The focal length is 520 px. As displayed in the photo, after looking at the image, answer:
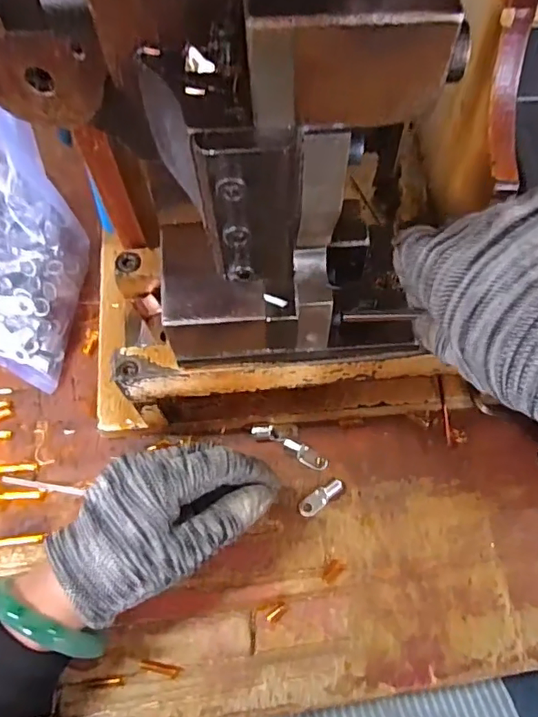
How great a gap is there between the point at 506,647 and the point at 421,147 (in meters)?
0.382

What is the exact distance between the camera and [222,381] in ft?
0.966

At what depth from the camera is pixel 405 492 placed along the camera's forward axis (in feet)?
1.085

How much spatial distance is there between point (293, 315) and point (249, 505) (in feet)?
0.329

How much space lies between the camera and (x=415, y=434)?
1.147 ft

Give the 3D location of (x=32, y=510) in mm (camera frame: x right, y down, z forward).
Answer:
(-153, 102, 335)

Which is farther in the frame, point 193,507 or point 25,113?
point 193,507

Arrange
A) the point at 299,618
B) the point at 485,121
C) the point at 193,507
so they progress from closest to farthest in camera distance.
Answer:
1. the point at 193,507
2. the point at 299,618
3. the point at 485,121

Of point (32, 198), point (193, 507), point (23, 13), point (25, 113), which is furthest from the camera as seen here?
point (32, 198)

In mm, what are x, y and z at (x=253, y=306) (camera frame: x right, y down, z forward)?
(-6, -21, 255)

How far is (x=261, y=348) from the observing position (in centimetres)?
27.6

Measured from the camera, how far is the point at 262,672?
28.0 centimetres

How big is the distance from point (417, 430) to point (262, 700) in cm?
20.1

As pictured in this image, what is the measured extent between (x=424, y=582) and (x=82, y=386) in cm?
27.0

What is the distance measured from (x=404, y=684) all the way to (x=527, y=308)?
0.234 meters

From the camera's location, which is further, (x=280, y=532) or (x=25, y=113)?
(x=280, y=532)

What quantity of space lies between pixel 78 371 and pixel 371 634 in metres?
0.270

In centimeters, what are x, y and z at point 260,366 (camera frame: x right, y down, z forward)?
(-0.4, 0.8, 28.7)

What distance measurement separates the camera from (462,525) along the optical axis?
0.317 m

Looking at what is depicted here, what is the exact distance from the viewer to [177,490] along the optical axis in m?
0.249

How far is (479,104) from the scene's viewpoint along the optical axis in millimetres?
338

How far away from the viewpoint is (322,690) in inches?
10.73

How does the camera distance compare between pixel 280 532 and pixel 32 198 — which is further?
pixel 32 198
